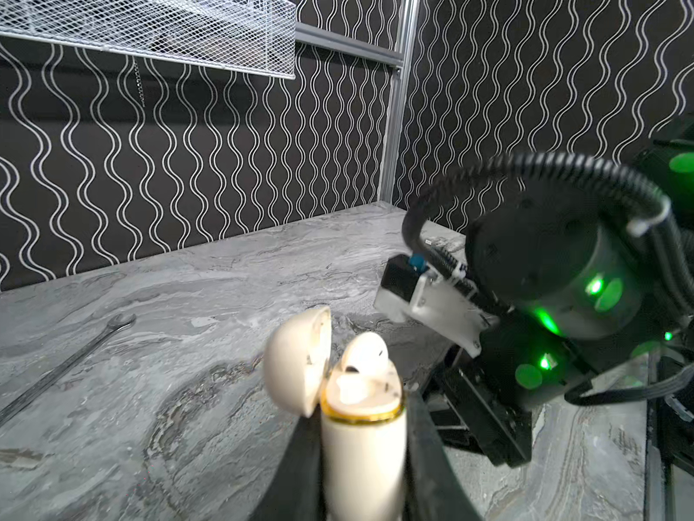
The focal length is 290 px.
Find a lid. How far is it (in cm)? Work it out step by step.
Location: (299, 346)
Opposite edges: (264, 349), (327, 364)
Size in the image = sqrt((327 - 264)**2 + (364 - 349)**2) = 65 px
Real size ~ 1.8 cm
Distance from the camera = focal length * real size / size in the image = 290 * 1.8 / 65 = 8.0 cm
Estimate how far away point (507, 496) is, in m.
0.267
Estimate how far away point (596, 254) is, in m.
0.116
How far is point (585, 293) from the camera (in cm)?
12.0
